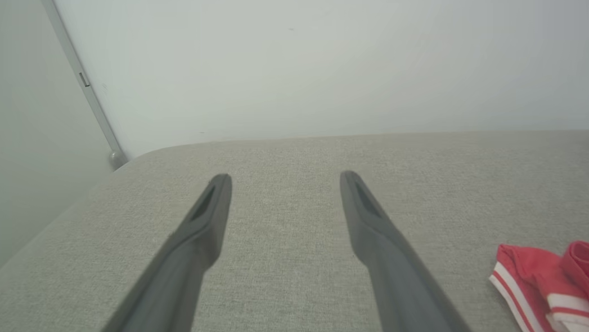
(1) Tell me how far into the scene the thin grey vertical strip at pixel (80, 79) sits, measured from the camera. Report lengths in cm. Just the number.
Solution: 71.8
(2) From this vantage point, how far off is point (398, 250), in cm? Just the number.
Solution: 6.9
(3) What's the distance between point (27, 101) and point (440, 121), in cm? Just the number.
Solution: 94.0
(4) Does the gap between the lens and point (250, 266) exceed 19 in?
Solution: No.
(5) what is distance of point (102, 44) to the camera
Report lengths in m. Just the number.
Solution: 0.678
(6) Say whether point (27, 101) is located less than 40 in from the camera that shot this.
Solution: Yes.
